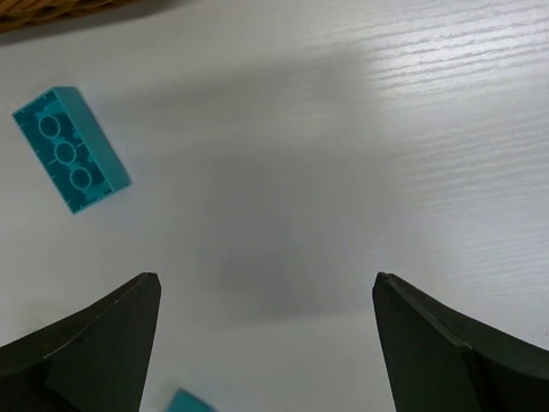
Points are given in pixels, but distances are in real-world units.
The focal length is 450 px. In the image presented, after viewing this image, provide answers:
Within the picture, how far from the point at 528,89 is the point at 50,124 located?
249 millimetres

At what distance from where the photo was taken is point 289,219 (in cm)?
25.6

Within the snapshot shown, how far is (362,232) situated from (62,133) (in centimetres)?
17.4

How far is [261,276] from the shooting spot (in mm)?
268

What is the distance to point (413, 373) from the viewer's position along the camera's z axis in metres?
0.108

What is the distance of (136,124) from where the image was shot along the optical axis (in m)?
0.255

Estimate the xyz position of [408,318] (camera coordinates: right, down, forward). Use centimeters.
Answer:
(3.4, 2.8, 11.1)

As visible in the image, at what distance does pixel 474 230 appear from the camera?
242 millimetres

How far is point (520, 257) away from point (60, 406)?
0.238m

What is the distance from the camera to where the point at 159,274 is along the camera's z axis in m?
0.278

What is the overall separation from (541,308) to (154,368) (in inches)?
9.52

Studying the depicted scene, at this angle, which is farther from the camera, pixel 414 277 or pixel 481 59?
pixel 414 277

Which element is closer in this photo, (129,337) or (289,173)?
(129,337)

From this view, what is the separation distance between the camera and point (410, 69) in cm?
22.6

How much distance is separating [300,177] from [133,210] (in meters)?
0.103

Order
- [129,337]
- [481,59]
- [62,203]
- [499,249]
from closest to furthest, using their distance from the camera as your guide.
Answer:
[129,337], [481,59], [499,249], [62,203]

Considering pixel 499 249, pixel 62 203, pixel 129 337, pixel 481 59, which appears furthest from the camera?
pixel 62 203

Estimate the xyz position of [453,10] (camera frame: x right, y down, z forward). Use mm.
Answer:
(86, -94, 217)

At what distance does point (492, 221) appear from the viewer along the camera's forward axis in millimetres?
239

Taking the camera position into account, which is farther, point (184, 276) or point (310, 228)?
point (184, 276)

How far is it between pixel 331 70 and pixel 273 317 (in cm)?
14.7

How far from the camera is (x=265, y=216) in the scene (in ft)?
0.845

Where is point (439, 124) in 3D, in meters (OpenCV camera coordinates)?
(0.085, -0.042, 0.231)
